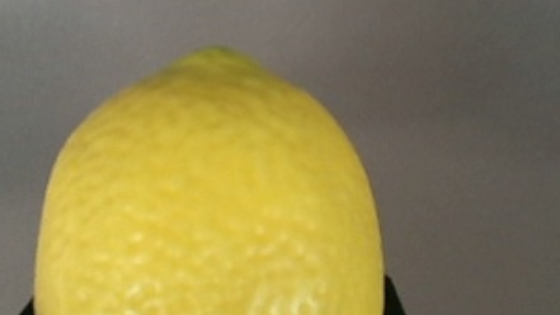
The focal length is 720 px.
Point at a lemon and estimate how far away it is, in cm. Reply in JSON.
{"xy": [209, 289], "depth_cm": 10.1}
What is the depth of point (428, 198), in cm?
32.5
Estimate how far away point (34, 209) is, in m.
0.333
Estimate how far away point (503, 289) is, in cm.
33.4
